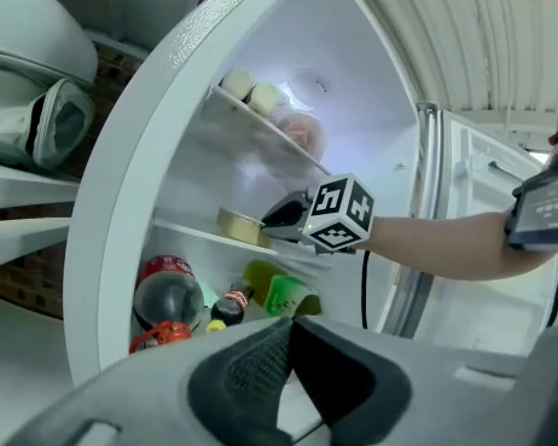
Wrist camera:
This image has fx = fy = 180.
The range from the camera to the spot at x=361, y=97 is 37.2cm.
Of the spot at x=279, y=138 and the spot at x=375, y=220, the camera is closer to the spot at x=375, y=220.
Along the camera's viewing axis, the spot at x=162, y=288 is 22.1cm out.
